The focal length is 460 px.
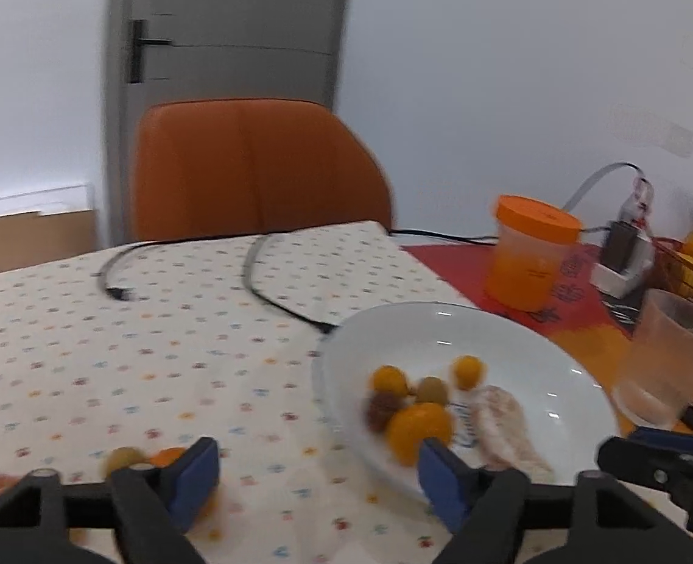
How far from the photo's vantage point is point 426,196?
1.345m

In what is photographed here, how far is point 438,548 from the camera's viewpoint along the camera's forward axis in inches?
8.09

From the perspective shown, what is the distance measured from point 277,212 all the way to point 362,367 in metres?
0.480

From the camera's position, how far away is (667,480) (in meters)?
0.129

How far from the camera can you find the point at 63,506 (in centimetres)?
6.8

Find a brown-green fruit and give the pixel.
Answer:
[123, 459]

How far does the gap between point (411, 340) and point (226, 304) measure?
0.167m

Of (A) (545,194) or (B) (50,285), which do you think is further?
(A) (545,194)

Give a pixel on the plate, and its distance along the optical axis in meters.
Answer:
(538,358), 0.334 meters

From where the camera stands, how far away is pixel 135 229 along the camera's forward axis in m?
0.513

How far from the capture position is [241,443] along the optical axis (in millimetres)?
255

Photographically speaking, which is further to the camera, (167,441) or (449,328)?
(449,328)

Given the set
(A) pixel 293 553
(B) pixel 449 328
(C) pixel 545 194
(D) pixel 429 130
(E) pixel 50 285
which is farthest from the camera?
(D) pixel 429 130

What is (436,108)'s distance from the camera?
4.086 ft

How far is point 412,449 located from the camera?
237 millimetres

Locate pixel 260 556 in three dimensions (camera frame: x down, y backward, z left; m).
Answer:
(0.132, -0.188, 0.041)

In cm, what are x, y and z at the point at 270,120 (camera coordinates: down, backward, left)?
(-27.1, -71.6, 12.3)

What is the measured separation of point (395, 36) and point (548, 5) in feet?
2.074

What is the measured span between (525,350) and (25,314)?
1.439 feet
